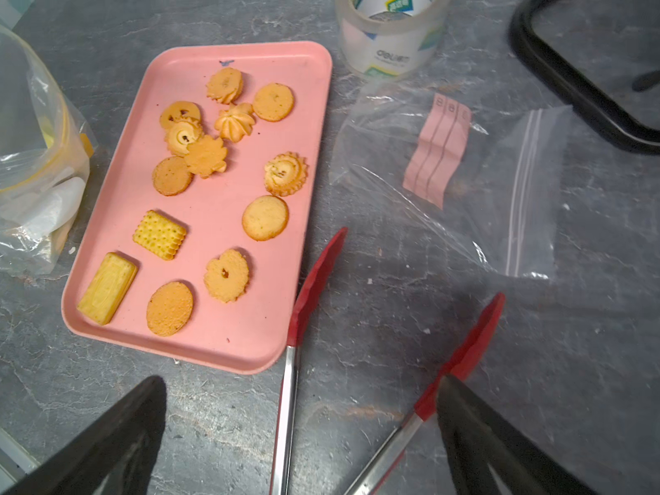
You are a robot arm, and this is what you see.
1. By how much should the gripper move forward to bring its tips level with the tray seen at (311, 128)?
Something like 0.226m.
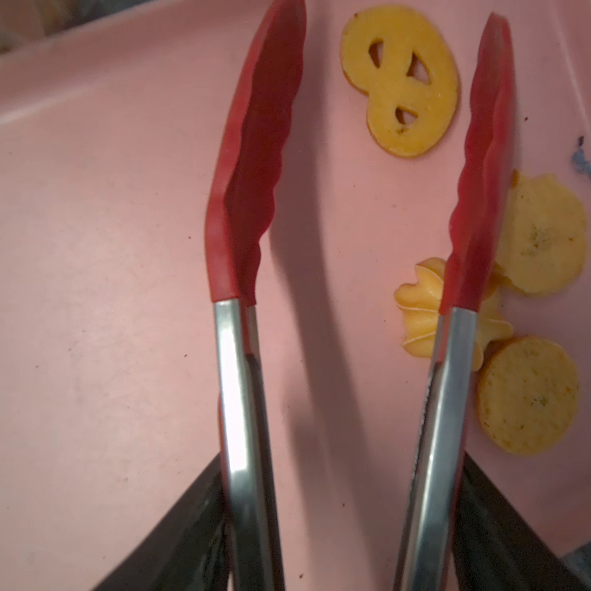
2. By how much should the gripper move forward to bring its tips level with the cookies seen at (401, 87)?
Something like 0.070m.
